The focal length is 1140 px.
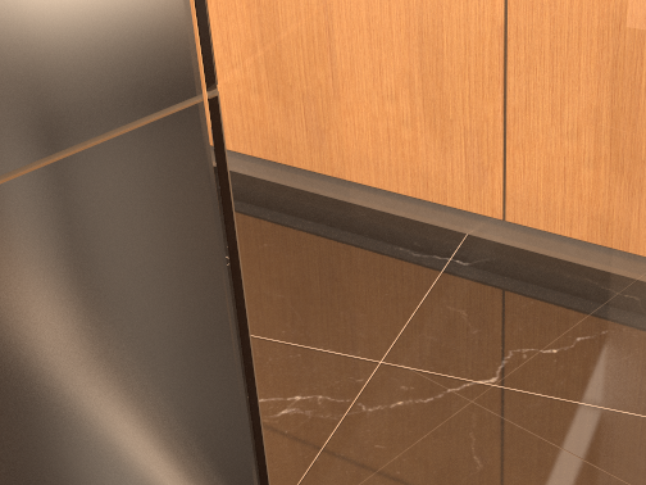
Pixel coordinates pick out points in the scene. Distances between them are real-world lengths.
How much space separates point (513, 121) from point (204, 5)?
0.45 meters

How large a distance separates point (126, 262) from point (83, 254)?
7cm

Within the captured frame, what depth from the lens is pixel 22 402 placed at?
1.50 meters

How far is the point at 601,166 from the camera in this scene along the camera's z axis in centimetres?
122

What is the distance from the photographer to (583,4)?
114 centimetres

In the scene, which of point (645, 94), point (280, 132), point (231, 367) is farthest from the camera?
point (231, 367)

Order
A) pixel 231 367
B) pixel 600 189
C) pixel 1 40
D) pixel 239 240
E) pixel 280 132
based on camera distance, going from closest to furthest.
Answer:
pixel 600 189
pixel 1 40
pixel 280 132
pixel 239 240
pixel 231 367

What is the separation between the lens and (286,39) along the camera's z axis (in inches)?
55.2

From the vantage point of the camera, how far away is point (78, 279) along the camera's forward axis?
1.50 m

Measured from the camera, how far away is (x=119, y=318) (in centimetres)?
157

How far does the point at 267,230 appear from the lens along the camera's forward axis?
1.58 m

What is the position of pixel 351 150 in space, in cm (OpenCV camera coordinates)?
(4, -11, 142)

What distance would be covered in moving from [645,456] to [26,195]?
2.68 ft

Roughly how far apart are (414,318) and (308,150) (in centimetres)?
26

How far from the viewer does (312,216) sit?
4.97 ft

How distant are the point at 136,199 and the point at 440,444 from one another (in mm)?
534

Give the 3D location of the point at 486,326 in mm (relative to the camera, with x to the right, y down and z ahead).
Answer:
(205, 105, 1419)

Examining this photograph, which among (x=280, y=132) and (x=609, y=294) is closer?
(x=609, y=294)

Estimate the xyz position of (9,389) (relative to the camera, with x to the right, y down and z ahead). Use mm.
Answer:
(-403, 189, 1475)

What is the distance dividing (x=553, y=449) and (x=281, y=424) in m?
0.48

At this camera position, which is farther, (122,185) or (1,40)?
(122,185)

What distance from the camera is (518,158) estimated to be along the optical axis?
1.28 m

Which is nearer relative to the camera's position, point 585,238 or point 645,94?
point 645,94
